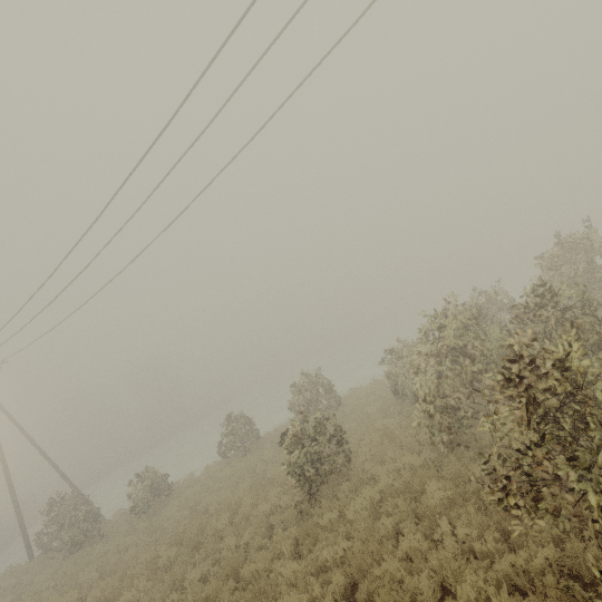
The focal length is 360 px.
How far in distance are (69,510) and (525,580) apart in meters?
23.2

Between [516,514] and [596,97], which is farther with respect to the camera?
[596,97]

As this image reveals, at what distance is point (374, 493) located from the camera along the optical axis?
9.20 m

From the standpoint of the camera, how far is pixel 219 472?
1890 centimetres

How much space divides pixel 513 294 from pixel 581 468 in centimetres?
3023

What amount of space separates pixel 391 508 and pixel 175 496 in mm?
14737

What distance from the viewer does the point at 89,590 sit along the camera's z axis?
43.4 feet

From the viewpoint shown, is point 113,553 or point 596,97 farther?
point 596,97

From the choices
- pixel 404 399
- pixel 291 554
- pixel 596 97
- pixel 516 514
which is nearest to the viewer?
pixel 516 514

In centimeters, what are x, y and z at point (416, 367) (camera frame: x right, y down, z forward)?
(332, 188, 1017)

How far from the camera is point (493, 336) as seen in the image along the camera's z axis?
9.29 m

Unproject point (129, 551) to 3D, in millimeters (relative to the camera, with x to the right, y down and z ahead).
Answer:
(-6351, 9329, 14103)

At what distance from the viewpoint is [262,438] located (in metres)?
20.7

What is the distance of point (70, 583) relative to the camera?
47.0 ft

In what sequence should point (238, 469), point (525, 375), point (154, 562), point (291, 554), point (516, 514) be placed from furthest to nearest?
point (238, 469), point (154, 562), point (291, 554), point (516, 514), point (525, 375)

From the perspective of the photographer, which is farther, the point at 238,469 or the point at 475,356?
the point at 238,469

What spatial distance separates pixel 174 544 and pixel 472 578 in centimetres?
1097

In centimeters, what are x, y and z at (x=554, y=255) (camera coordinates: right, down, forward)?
(978, -174, 1327)

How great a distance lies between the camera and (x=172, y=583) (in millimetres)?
10270

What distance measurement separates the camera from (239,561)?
932cm
